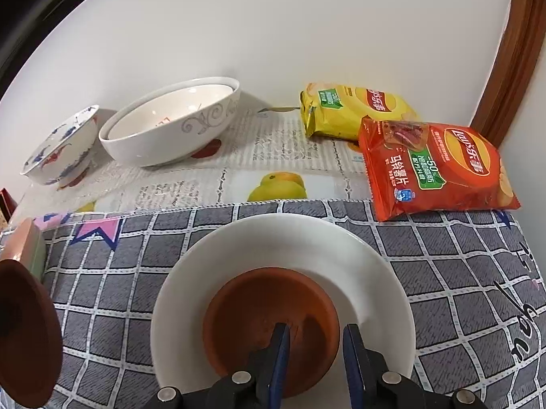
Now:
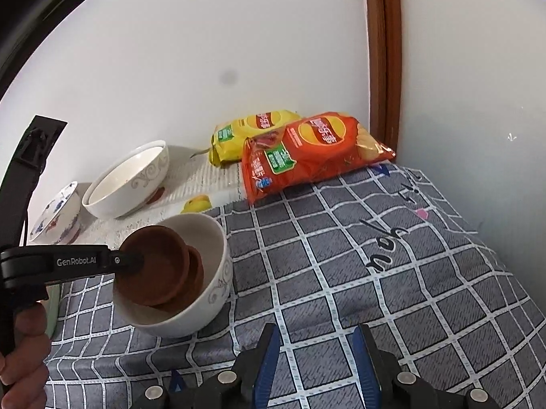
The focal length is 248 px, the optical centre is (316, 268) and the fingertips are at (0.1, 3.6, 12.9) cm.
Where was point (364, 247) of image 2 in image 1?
[509, 327]
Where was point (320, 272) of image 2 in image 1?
[474, 355]
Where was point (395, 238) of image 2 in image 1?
[529, 321]
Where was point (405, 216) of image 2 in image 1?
[533, 292]
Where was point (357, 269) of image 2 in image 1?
[506, 356]
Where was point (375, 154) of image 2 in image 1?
[508, 200]
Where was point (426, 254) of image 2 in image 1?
out of view
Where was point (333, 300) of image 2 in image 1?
[485, 394]
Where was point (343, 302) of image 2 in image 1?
[490, 395]
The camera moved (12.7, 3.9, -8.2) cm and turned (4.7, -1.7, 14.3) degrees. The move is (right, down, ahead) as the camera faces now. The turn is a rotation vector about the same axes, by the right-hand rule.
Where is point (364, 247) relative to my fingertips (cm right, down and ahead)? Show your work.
Same point in image 1: (509, 327)
Lens distortion: too large to triangulate
Estimated depth ≈ 22.8 cm
Right of the camera = (x − centre x) × depth ÷ focal length = (364 − 316) × 22.8 ÷ 248 = 4.4 cm
Down from the camera = (y − centre y) × depth ÷ focal length = (247 − 268) × 22.8 ÷ 248 = -1.9 cm
From the fingertips = (right, down, depth) − fingertips = (4.4, -1.9, 22.8) − (0.1, 3.6, 12.9) = (4.3, -5.5, 9.9) cm
Between the fingers? no
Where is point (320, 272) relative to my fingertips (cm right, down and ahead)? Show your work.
Same point in image 1: (474, 355)
Lens distortion: too large to triangulate
Estimated depth ≈ 21.7 cm
Right of the camera = (x − centre x) × depth ÷ focal length = (320 − 316) × 21.7 ÷ 248 = 0.3 cm
Down from the camera = (y − centre y) × depth ÷ focal length = (272 − 268) × 21.7 ÷ 248 = 0.3 cm
From the fingertips = (right, down, depth) − fingertips = (0.3, 0.3, 21.7) − (0.1, 3.6, 12.9) = (0.2, -3.3, 8.8) cm
Between the fingers? no
